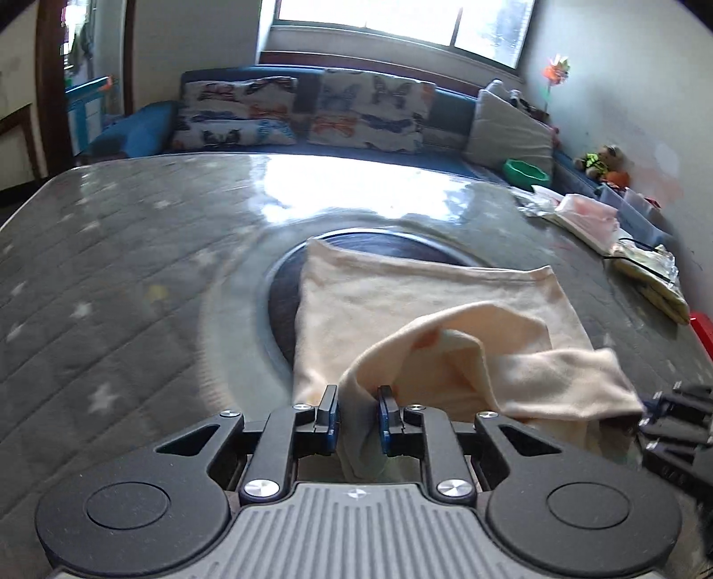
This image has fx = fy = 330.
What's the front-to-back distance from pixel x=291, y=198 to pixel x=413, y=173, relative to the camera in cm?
13.0
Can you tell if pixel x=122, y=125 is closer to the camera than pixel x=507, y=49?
Yes.
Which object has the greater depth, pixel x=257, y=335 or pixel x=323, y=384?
pixel x=257, y=335
